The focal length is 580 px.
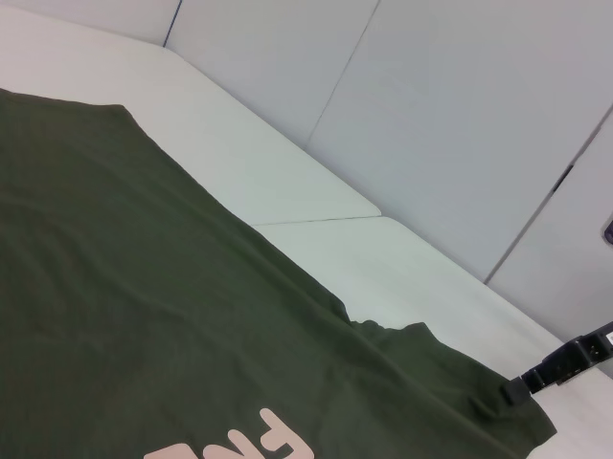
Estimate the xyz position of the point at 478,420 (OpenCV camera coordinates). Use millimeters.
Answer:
(148, 156, 490)

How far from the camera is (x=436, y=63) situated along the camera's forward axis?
83.6cm

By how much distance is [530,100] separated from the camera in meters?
0.771

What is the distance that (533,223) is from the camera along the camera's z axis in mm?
787

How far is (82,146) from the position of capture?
58.7 cm

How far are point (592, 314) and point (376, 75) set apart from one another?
45.2cm

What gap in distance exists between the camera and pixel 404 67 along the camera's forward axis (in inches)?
33.99

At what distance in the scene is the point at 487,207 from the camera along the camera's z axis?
2.692 ft

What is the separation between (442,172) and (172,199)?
431 mm

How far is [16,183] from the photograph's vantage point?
0.477 meters

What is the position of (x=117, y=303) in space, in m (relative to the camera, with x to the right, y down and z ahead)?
(-0.126, 0.049, 0.406)

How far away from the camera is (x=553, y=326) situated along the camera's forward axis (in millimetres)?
786

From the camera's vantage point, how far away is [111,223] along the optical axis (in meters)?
0.493

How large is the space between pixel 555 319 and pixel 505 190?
0.607 feet

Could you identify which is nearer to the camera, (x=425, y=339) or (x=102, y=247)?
(x=102, y=247)

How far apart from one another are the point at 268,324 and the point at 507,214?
1.529 ft

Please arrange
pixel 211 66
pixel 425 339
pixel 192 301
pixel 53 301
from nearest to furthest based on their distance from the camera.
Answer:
1. pixel 53 301
2. pixel 192 301
3. pixel 425 339
4. pixel 211 66

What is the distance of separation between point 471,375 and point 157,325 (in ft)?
0.996

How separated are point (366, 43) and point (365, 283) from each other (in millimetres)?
430

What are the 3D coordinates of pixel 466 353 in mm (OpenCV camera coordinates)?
(172, 125, 606)

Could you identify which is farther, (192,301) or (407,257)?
(407,257)

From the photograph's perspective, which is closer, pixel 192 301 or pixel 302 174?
pixel 192 301

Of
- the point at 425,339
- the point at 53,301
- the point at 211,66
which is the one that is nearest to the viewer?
the point at 53,301
